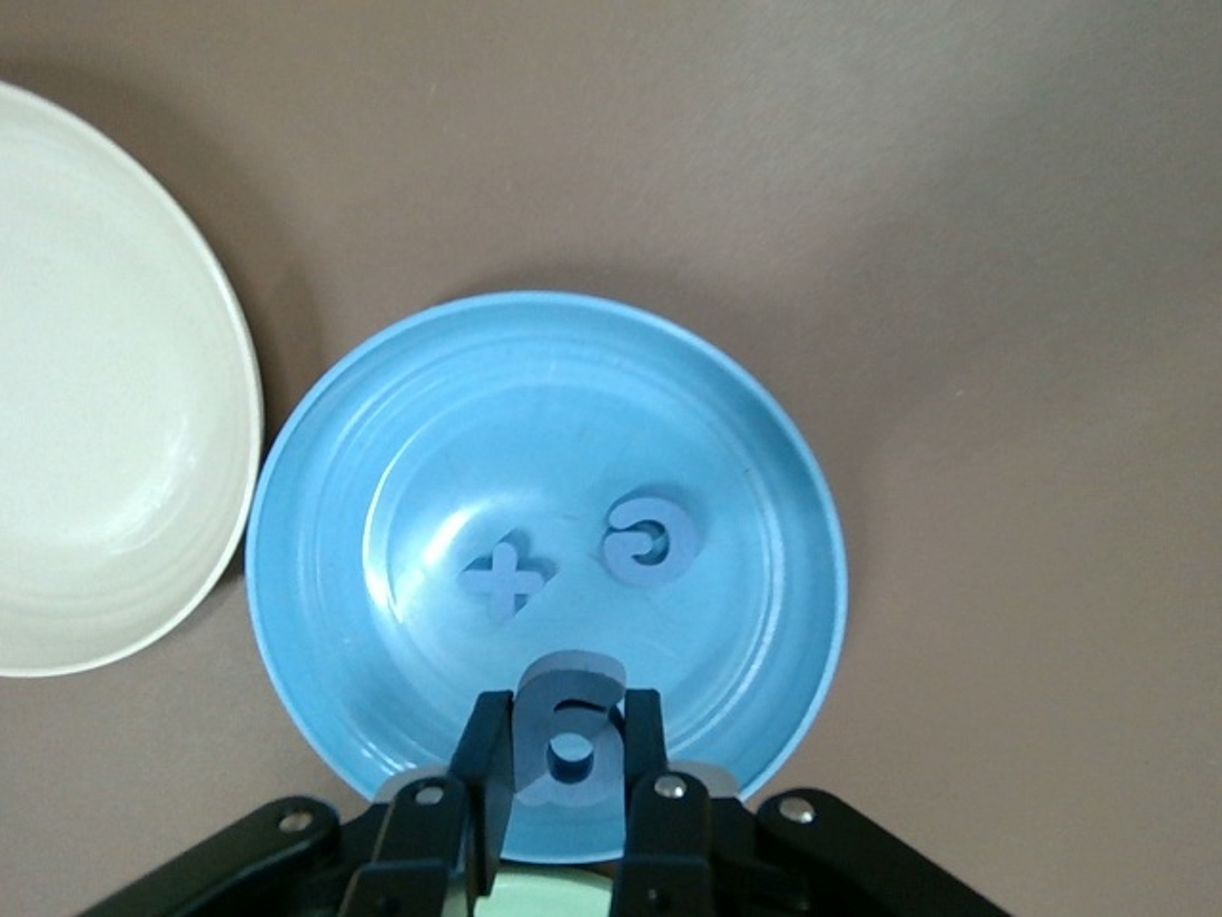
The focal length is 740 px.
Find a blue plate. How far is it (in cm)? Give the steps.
Pixel: (440, 543)
Edges: (246, 548), (840, 539)
Apparent size = sqrt((840 - 246)^2 + (548 - 539)^2) = 594 px
Real size: about 19.3 cm
Distance = focal length * real size / apparent size = 740 * 19.3 / 594 = 24.0 cm
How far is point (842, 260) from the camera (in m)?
0.24
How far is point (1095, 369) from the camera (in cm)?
24.2
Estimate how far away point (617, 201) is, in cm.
24.1
